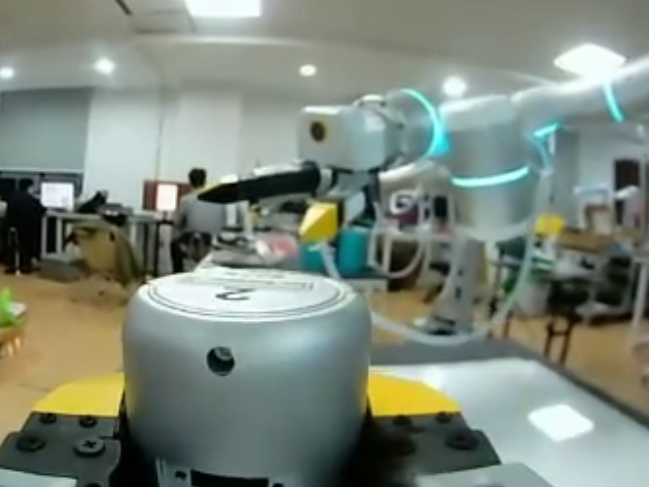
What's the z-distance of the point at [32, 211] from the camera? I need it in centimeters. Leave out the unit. 395.1
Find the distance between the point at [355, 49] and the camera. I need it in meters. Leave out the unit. 3.788
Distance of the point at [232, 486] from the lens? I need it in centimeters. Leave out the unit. 6.8
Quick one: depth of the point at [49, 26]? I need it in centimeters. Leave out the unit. 281.9
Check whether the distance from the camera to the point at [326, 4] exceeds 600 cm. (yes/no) no
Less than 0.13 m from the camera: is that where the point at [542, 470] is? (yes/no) no
